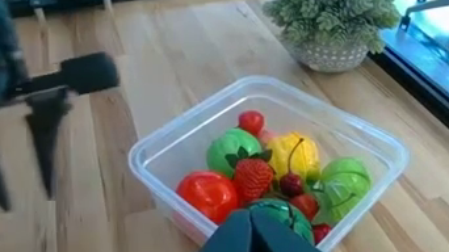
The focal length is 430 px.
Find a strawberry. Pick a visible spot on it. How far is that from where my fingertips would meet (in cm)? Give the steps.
Where the fingertips would meet: pixel (251, 228), depth ~ 10.9 cm
Strawberry: pixel (252, 179), depth ~ 35.0 cm
Forward = object depth - fingertip depth = 35.0 - 10.9 = 24.1 cm
Right of the fingertips ~ 2.4 cm
Down from the fingertips ~ 0.0 cm
Distance = sqrt(forward**2 + right**2 + down**2) = sqrt(24.1**2 + 2.4**2 + 0.0**2) = 24.2 cm
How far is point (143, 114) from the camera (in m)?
0.482
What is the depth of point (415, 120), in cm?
46.6
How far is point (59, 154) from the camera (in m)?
0.439
